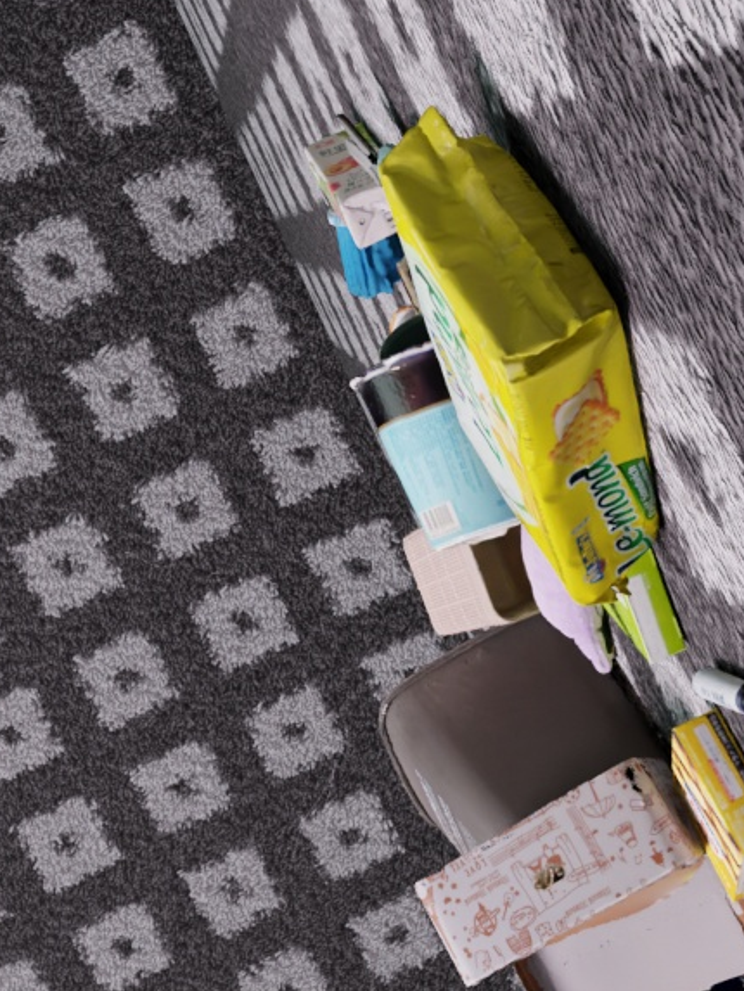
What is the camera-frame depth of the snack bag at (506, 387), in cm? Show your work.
Edge pixels: (433, 108), (603, 601)
Physical size parallel to the image plane ≈ 26.5 cm
Apparent size = sqrt((603 - 433)^2 + (601 - 108)^2) = 521 px
Focal length ≈ 1590 px
Depth = focal length * physical size / apparent size = 1590 * 26.5 / 521 = 80.9 cm
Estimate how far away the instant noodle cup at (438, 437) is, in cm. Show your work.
Edge pixels: (386, 358), (476, 543)
Physical size parallel to the image plane ≈ 12.8 cm
Apparent size = sqrt((476 - 386)^2 + (543 - 358)^2) = 206 px
Depth = focal length * physical size / apparent size = 1590 * 12.8 / 206 = 98.8 cm
